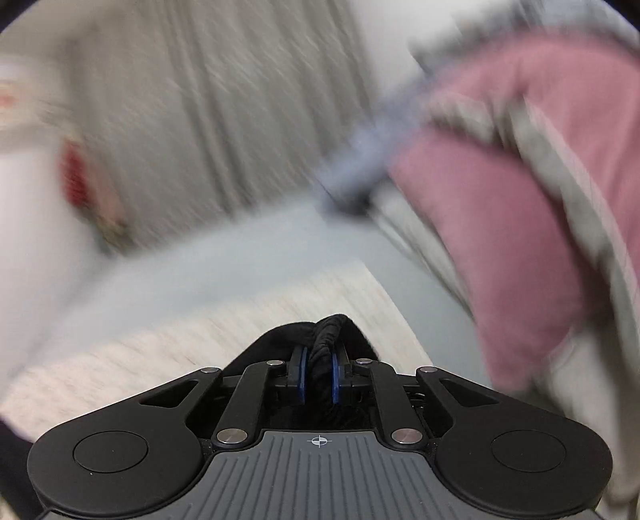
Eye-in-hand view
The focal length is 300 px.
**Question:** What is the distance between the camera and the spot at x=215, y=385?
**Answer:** 81 mm

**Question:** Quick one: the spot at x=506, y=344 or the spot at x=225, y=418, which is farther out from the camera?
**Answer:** the spot at x=506, y=344

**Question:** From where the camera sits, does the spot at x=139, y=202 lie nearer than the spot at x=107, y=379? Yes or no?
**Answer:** no

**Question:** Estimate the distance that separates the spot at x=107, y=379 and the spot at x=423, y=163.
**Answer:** 709 mm

